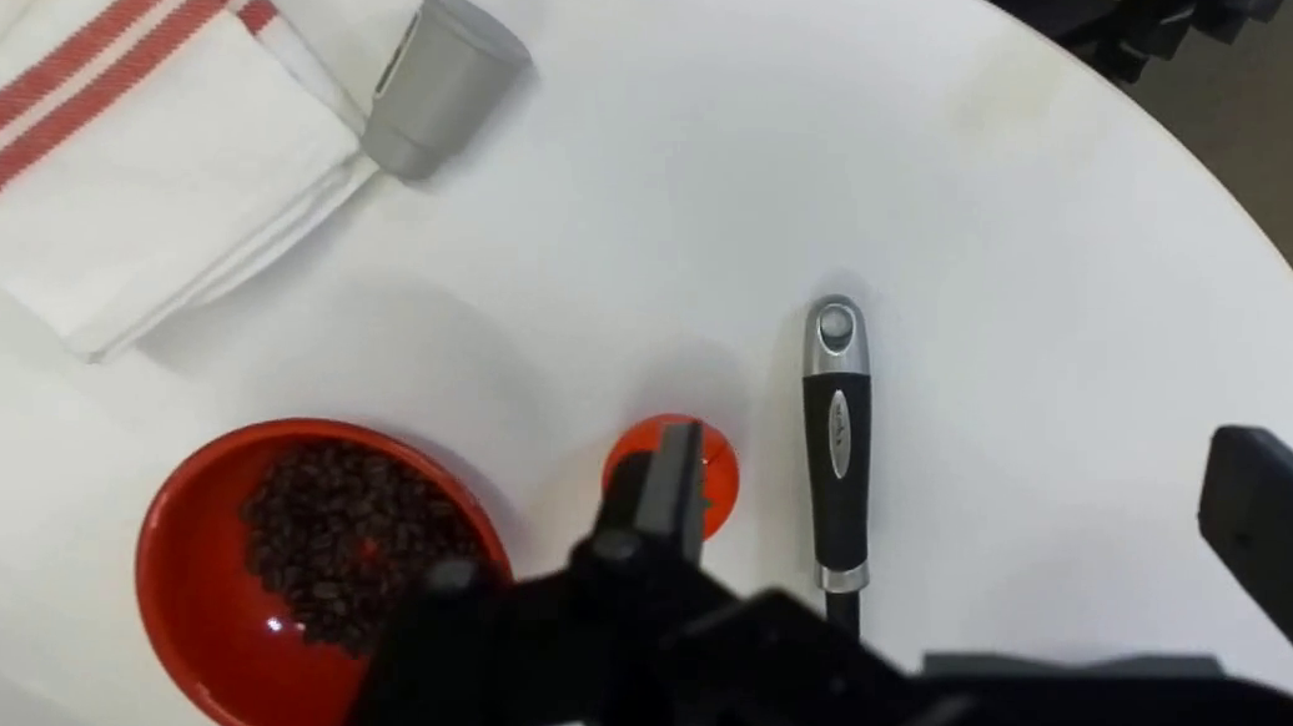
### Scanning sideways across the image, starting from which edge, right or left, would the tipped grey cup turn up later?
right

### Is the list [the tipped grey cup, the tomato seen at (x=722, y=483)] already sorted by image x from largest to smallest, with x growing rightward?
no

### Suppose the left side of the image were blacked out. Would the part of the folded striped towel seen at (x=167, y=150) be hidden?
yes

